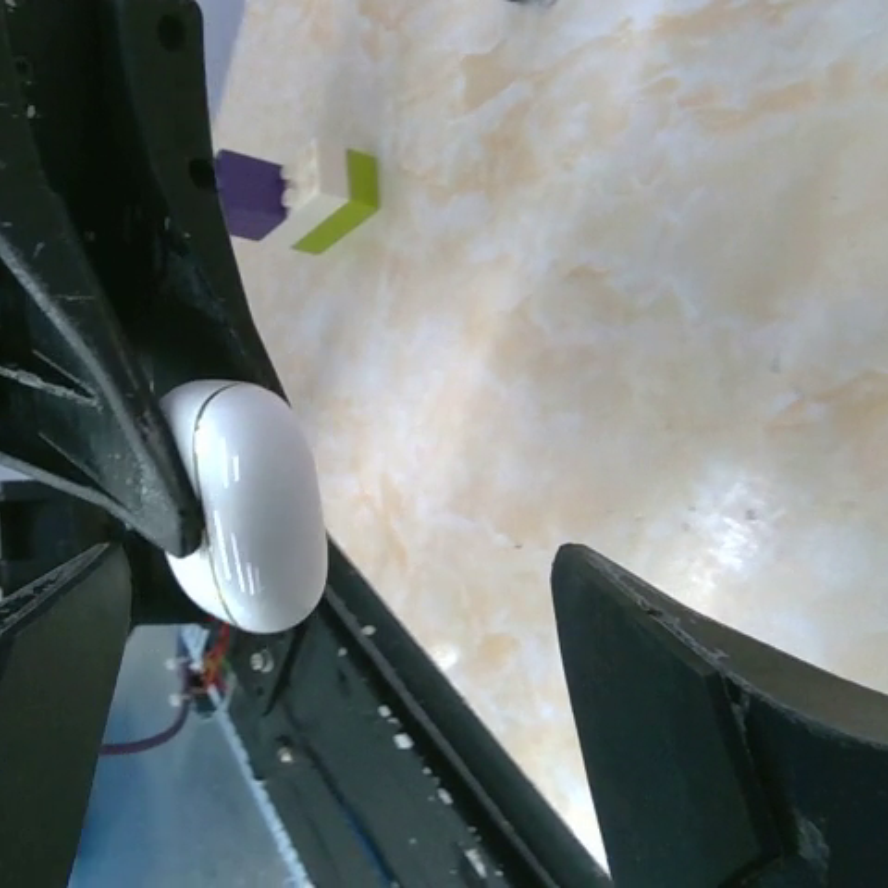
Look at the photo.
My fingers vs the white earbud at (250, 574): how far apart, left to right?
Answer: Maybe 18 millimeters to the left.
